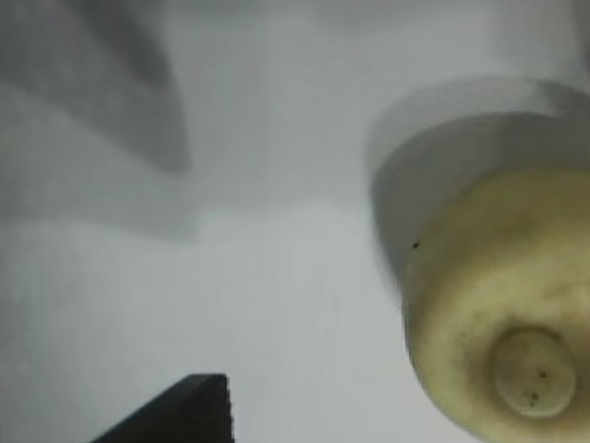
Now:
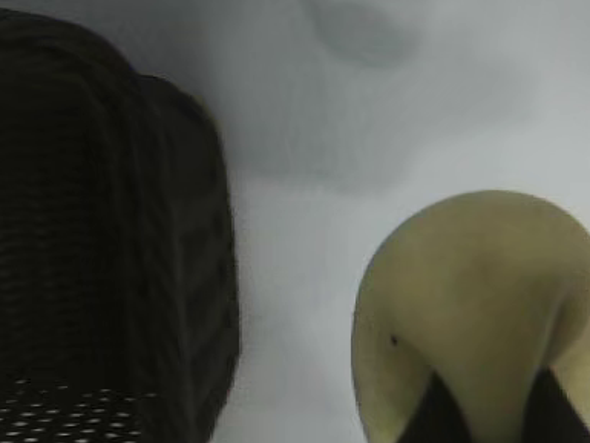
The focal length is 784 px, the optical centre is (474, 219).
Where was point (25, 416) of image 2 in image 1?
out of view
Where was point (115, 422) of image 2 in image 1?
out of view
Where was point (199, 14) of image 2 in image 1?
out of view
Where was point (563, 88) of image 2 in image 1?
out of view
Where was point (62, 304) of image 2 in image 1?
out of view
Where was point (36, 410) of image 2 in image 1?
out of view
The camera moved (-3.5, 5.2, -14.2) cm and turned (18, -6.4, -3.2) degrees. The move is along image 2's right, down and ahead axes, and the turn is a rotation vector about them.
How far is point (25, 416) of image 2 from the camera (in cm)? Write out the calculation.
In image 1: out of view, so can't triangulate
Estimated depth: about 34.4 cm
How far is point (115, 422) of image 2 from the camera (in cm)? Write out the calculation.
In image 1: out of view, so can't triangulate
Estimated depth: about 33.8 cm
